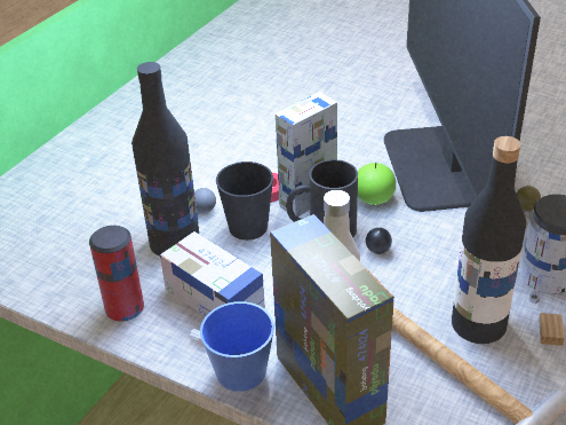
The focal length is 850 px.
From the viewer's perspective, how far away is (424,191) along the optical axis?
4.479ft

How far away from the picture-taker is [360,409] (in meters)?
0.992

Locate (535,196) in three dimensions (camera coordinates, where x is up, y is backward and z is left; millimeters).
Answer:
(25, -1310, -394)

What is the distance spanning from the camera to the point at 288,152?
1270 millimetres

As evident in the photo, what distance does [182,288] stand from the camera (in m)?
1.192

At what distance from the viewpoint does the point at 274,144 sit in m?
1.495

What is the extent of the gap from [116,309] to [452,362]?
1.481 ft

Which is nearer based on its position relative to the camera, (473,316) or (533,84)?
(473,316)

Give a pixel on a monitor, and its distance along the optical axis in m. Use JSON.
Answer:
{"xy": [461, 60], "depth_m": 1.242}

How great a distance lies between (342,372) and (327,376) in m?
0.048

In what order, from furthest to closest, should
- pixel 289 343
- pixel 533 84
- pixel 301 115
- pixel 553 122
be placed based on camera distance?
pixel 533 84, pixel 553 122, pixel 301 115, pixel 289 343

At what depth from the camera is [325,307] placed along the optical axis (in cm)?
92.0

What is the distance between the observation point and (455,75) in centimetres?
128.0

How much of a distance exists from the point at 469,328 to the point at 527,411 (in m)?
0.145

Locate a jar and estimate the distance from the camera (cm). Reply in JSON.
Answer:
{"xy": [553, 243], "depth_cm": 112.9}

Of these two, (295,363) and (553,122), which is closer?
(295,363)

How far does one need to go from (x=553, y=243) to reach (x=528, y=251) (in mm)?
51

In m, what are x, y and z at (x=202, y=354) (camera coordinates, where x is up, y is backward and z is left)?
(-0.186, -1.138, 0.104)

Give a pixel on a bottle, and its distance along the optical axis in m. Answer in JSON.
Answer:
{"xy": [489, 251], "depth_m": 1.025}

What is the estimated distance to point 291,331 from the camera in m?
1.044
